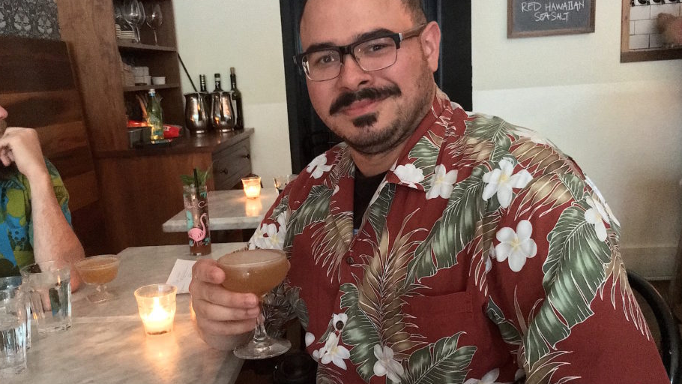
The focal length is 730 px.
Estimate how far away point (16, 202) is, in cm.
121.9
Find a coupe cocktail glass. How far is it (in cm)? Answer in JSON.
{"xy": [259, 283], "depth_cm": 92.5}
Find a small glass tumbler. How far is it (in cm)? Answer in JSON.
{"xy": [10, 328], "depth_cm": 88.1}
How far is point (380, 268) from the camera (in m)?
0.89
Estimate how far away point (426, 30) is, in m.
1.00
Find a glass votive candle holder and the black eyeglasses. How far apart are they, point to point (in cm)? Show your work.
Glass votive candle holder: at (157, 307), depth ~ 97.7 cm
Black eyeglasses: at (360, 51), depth ~ 97.2 cm
Offset in the image plane ~ 43.3 cm
Depth offset = 97.7 - 97.2 = 0.5 cm
Total distance = sqrt(offset in the image plane**2 + depth offset**2) = sqrt(43.3**2 + 0.5**2) = 43.3 cm
